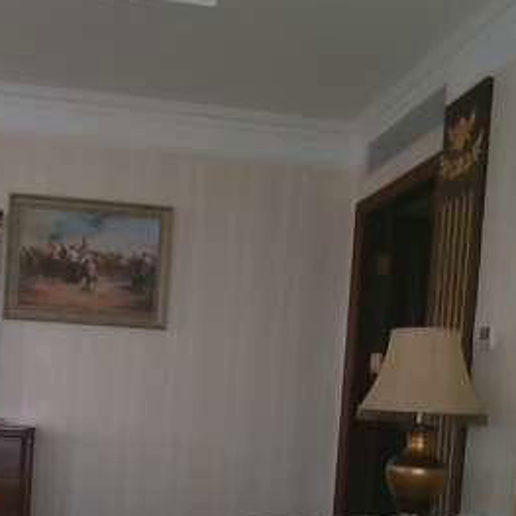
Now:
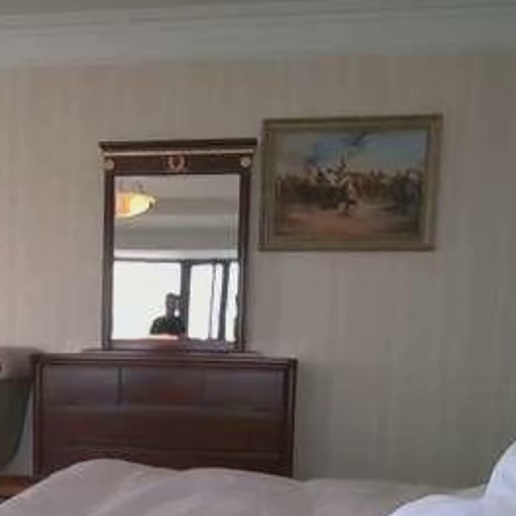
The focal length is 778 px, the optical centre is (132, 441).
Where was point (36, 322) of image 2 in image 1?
out of view
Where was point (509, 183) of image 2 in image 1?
[229, 274]
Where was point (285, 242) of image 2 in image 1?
[28, 311]
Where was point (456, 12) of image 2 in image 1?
[185, 119]
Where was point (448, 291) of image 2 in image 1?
[178, 367]
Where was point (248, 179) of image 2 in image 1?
out of view
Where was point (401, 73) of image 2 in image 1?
[137, 166]
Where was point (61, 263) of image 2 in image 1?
out of view
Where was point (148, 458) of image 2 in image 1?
out of view
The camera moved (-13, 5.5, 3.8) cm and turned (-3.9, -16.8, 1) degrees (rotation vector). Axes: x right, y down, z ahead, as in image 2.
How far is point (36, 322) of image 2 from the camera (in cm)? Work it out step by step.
Same point in image 1: out of view, so can't triangulate
Depth by eye ~ 372.1 cm
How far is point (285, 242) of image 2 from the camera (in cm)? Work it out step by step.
Same point in image 1: (28, 311)
Lens distortion: small
With the camera's turn undone = (28, 311) rotated by (3.9, 16.8, -1) degrees = (255, 255)
Shift in x = 255 - 285 = -30 px
Pixels from centre = 255 - 132 = 123 px
Depth = (focal length * move right - pixels from centre * move ahead) / shift = (778 * (-13) - 123 * 3.8) / (-30) = (-10114 - 467.4) / (-30) = -10581.4 / (-30) = 352.7 cm
